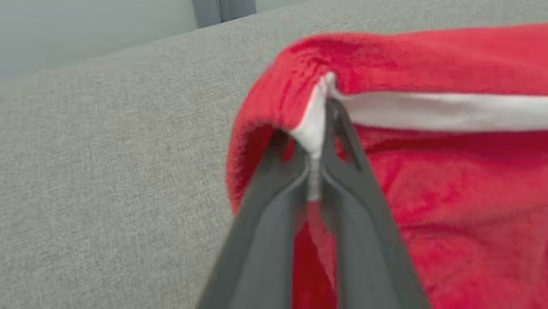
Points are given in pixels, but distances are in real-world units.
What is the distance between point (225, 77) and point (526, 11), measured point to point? Approx. 302 mm.
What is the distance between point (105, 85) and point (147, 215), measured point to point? Approx. 128 mm.
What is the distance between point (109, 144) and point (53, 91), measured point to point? Approx. 82 mm.
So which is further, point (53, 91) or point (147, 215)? Point (53, 91).
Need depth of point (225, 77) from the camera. Approx. 331 mm.
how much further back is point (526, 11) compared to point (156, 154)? Approx. 76 mm.
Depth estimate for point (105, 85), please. Approx. 332 mm.
